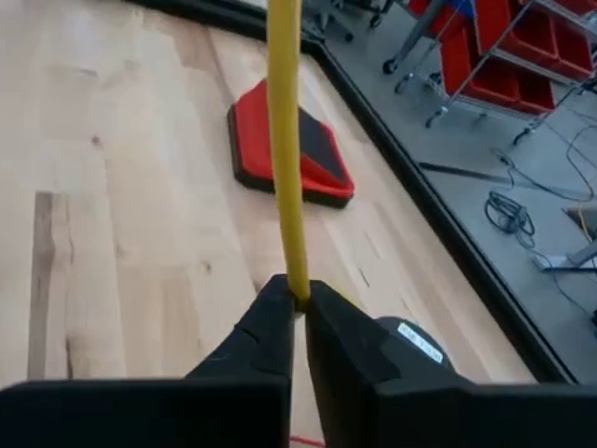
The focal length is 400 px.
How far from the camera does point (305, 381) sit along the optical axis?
241mm

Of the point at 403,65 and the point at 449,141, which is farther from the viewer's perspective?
the point at 403,65

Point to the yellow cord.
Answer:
[285,148]

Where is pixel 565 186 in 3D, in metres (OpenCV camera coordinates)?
(2.060, -0.294, 3.310)

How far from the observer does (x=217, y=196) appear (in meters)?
0.313

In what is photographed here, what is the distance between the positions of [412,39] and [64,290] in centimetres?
352.9

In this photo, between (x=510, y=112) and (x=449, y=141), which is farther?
(x=510, y=112)

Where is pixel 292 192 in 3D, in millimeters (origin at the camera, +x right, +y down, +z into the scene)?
(-1, -7, 87)

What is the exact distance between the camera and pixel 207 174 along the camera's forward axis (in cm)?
32.4

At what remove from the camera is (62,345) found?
189 mm

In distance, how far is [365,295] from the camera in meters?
0.316

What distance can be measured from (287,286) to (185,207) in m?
0.210

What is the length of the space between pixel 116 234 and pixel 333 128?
311 millimetres

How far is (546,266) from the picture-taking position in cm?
227.9

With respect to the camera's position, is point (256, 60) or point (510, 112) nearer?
point (256, 60)

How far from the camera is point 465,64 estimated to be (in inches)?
111.00

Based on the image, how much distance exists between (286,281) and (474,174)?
9.549ft

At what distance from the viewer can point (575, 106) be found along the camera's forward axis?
5.414m
